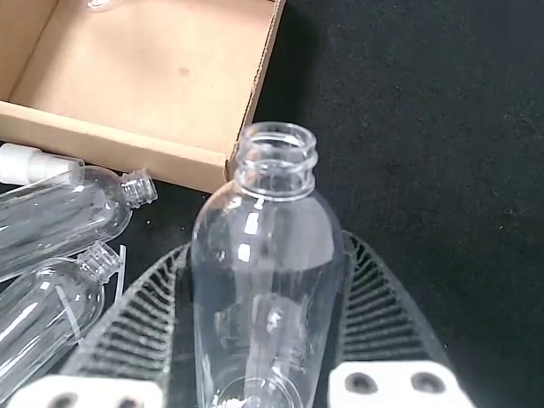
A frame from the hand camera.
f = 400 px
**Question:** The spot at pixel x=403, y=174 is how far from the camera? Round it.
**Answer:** ~0.25 m.

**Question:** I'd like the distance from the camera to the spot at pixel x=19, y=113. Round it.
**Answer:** ~0.19 m.

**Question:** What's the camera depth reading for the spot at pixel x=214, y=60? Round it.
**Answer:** ~0.27 m.

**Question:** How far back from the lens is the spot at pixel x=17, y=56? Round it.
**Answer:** ~0.25 m.

